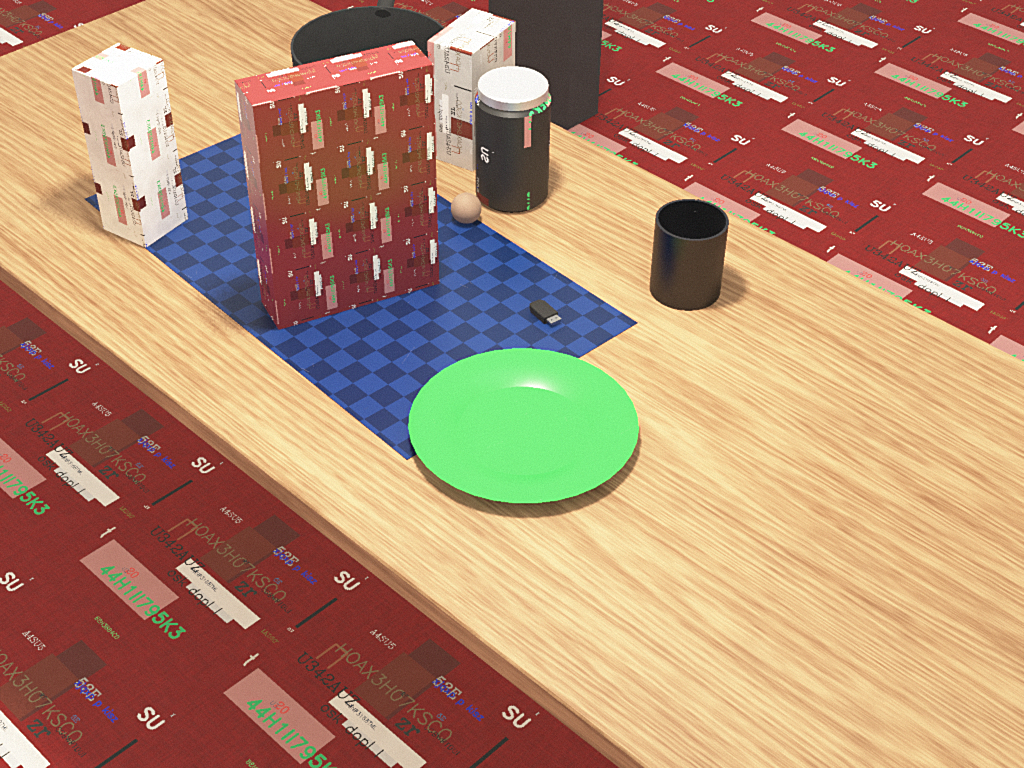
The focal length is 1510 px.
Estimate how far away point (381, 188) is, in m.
1.578
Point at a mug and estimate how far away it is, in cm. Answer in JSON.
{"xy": [688, 261], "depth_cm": 162.0}
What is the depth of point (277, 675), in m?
2.061
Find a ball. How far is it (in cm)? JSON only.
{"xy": [466, 208], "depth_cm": 175.9}
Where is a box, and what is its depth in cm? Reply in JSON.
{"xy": [131, 143], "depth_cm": 165.6}
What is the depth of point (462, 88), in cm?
180.4
